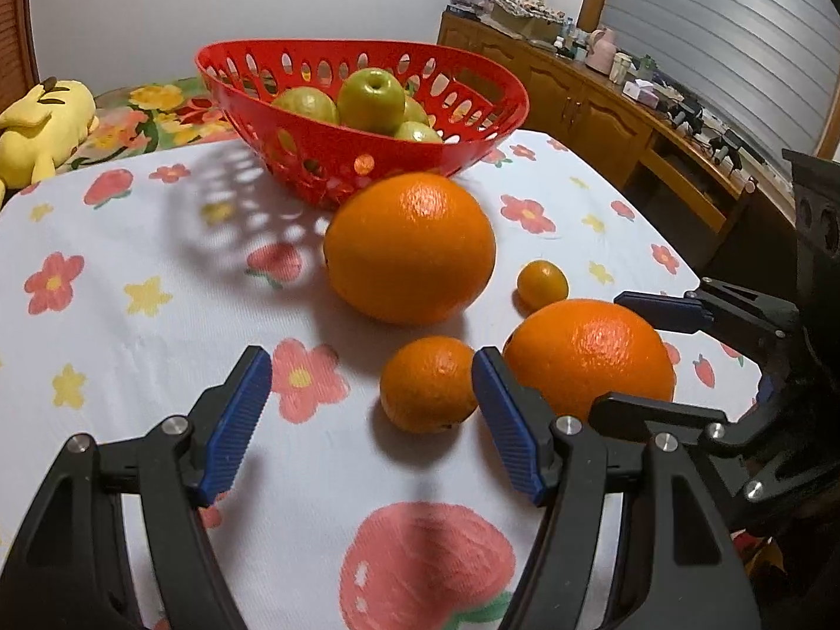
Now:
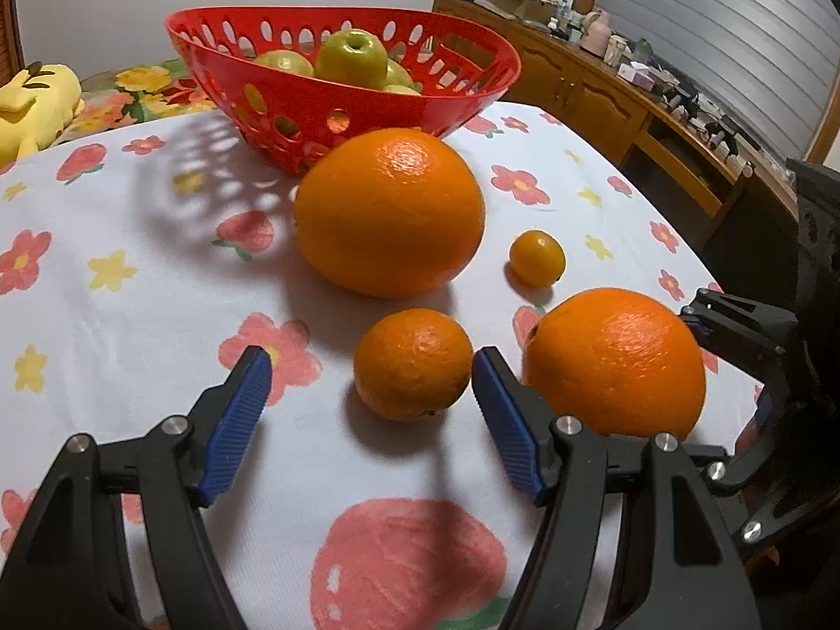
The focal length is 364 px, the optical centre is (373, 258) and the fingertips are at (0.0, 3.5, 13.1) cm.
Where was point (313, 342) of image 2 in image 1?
[341, 364]
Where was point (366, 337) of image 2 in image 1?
[391, 362]
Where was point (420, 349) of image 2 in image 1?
[440, 372]
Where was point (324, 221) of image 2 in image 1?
[354, 260]
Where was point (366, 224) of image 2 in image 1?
[392, 264]
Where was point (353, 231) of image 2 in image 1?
[379, 267]
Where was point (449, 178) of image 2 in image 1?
[464, 221]
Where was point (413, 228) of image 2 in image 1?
[434, 266]
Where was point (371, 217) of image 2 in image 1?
[397, 258]
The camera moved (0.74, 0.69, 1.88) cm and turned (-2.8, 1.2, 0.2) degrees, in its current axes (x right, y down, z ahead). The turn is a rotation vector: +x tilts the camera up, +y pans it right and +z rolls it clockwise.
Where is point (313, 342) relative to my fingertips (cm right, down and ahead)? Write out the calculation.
Same point in image 1: (341, 364)
Lens distortion: small
Corrected for the turn = (341, 364) rotated by (2.8, -1.2, -0.2) degrees = (334, 345)
Shift in x = 334 - 313 = 21 px
Pixels from centre = 334 - 373 = -39 px
Depth = (focal length * move right - pixels from centre * move ahead) / shift = (364 * 0.74 - (-39) * 1.88) / 21 = (269.36 - (-73.32)) / 21 = 342.68 / 21 = 16.3 cm
Right of the camera ≈ -2.8 cm
Down from the camera ≈ 3.9 cm
From the fingertips = (right, down, depth) - fingertips = (-2.8, 3.9, 16.3) - (0.0, 3.5, 13.1) = (-2.8, 0.4, 3.2) cm
Would the fingertips close on that exact spot? no
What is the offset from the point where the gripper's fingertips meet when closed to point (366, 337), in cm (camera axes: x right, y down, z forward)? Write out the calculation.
Same point in image 1: (391, 362)
Lens distortion: small
Corrected for the turn = (391, 362) rotated by (2.8, -1.2, -0.2) degrees = (384, 343)
Shift in x = 384 - 366 = 18 px
Pixels from centre = 384 - 373 = 11 px
Depth = (focal length * move right - pixels from centre * move ahead) / shift = (364 * 0.74 - 11 * 1.88) / 18 = (269.36 - 20.68) / 18 = 248.68 / 18 = 13.8 cm
Right of the camera = (x - centre x) * depth / focal length = (366 - 373) * 13.8 / 364 = -0.3 cm
Down from the camera = (y - centre y) * depth / focal length = (337 - 258) * 13.8 / 364 = 3.0 cm
From the fingertips = (right, down, depth) - fingertips = (-0.3, 3.0, 13.8) - (0.0, 3.5, 13.1) = (-0.3, -0.5, 0.7) cm
Would the fingertips close on that exact spot? maybe
